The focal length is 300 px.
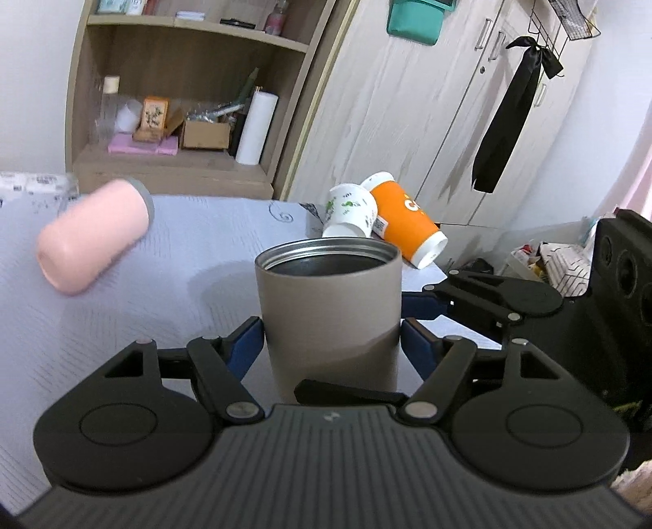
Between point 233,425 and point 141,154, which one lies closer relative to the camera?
point 233,425

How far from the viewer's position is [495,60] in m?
0.625

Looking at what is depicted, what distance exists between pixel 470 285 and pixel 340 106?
0.513 meters

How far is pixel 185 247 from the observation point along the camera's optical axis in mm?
277

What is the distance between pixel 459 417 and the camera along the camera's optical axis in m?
0.054

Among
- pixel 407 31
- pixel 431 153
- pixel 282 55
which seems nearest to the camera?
pixel 407 31

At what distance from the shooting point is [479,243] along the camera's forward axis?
1254 millimetres

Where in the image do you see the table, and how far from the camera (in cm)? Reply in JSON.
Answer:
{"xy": [183, 260], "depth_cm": 26.2}

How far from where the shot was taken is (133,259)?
236mm

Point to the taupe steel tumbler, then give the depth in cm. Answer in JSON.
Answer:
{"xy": [329, 309], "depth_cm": 11.3}

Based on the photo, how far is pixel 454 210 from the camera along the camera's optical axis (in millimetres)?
981

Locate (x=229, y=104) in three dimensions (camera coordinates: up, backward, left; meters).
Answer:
(0.400, -0.735, 0.276)

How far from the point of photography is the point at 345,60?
51.3 centimetres

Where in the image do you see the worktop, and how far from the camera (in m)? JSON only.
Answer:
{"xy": [122, 325], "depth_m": 0.182}

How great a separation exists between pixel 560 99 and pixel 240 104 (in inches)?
47.94

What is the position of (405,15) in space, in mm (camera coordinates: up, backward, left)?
(467, -456, -150)

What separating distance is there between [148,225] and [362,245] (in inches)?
8.02

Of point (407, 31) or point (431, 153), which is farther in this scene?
point (431, 153)

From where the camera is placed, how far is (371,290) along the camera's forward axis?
115 millimetres

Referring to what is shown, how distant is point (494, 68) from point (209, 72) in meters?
0.791
